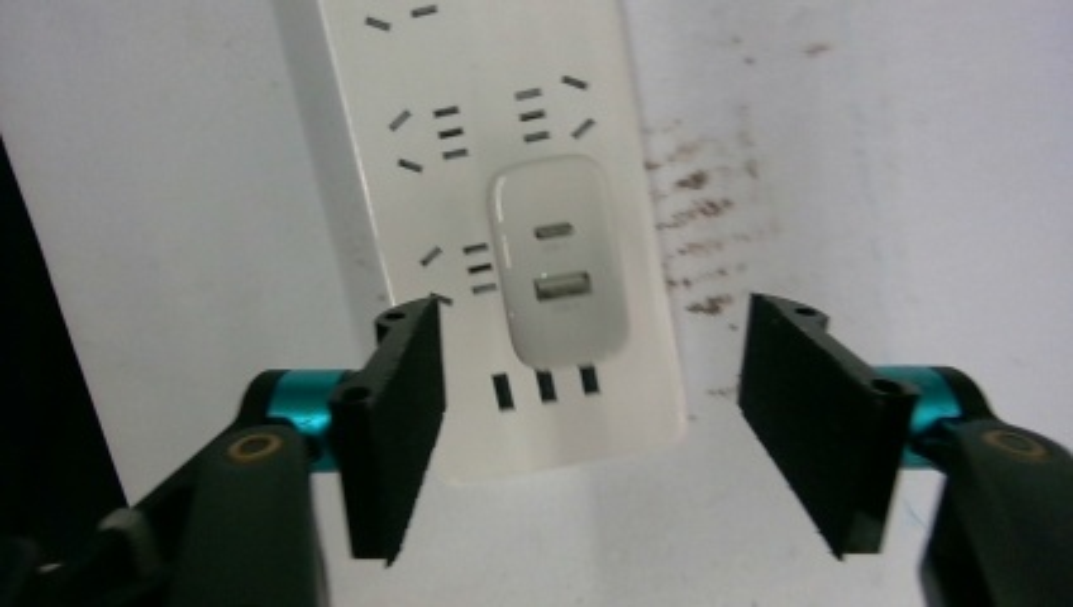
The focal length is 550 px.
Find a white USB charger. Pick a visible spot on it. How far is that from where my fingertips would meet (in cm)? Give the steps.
Where the fingertips would meet: pixel (579, 334), depth ≈ 11.2 cm
White USB charger: pixel (563, 256), depth ≈ 17.1 cm
Forward = object depth - fingertip depth = 17.1 - 11.2 = 5.9 cm
Right of the fingertips ≈ 0.0 cm
Down from the fingertips ≈ -2.1 cm
Straight-line distance = sqrt(forward^2 + right^2 + down^2) = sqrt(5.9^2 + 0.0^2 + (-2.1)^2) = 6.3 cm
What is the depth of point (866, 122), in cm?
19.1
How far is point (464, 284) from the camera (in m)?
0.173
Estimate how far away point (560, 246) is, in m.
0.170
